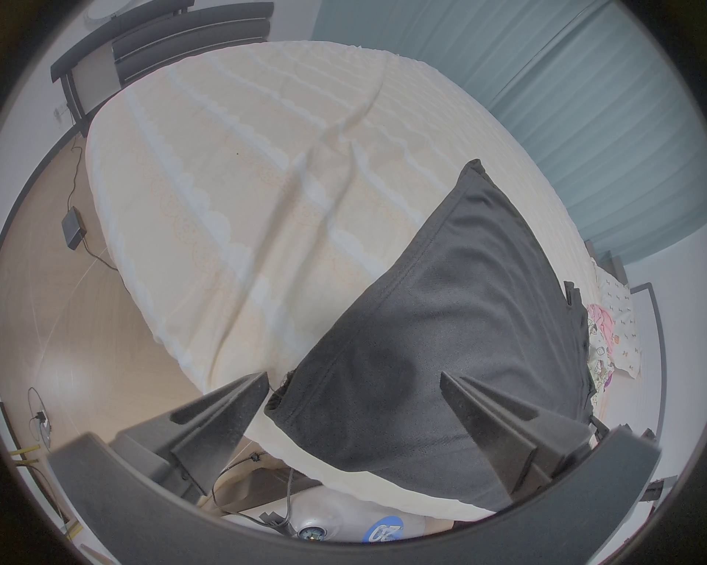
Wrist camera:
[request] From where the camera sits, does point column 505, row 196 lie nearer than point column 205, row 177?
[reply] No
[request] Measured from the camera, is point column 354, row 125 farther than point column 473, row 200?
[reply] No
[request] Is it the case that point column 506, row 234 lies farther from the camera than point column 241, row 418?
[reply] Yes
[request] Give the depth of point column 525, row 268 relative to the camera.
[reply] ~0.224 metres
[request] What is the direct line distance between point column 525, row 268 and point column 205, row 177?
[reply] ~0.396 metres
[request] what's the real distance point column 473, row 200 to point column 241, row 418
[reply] ~0.309 metres
